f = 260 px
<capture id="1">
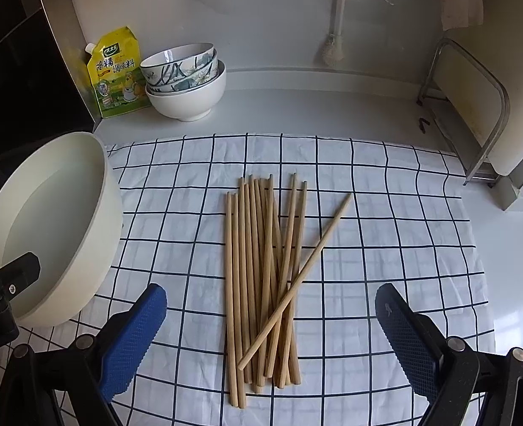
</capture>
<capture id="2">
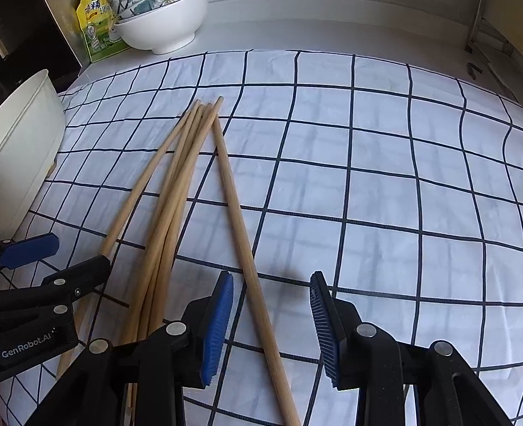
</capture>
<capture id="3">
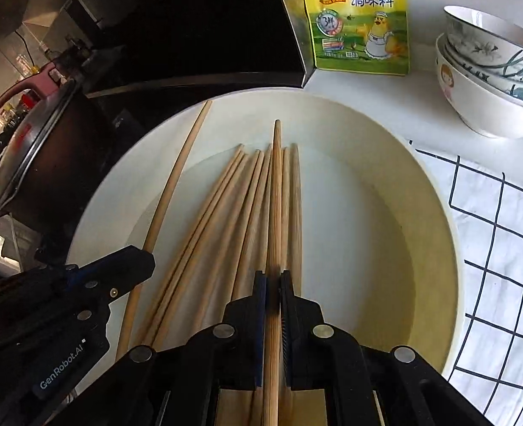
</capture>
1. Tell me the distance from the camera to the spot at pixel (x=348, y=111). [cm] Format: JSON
{"answer_cm": 16}
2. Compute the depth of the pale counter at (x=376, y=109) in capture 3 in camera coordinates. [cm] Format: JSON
{"answer_cm": 25}
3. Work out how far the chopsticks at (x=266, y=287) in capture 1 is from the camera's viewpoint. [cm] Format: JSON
{"answer_cm": 25}
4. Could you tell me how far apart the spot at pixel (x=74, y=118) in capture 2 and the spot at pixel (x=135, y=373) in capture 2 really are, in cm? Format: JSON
{"answer_cm": 33}
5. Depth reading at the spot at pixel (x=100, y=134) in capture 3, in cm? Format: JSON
{"answer_cm": 26}
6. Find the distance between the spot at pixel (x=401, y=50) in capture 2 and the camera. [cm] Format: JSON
{"answer_cm": 24}
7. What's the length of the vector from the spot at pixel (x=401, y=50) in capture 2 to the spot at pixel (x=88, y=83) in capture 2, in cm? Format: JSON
{"answer_cm": 43}
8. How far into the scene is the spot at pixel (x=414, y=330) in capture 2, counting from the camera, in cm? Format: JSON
{"answer_cm": 11}
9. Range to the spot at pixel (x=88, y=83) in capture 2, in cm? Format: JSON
{"answer_cm": 29}
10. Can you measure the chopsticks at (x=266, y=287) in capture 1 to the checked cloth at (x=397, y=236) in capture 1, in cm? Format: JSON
{"answer_cm": 17}
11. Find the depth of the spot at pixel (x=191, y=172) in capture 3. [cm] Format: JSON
{"answer_cm": 25}
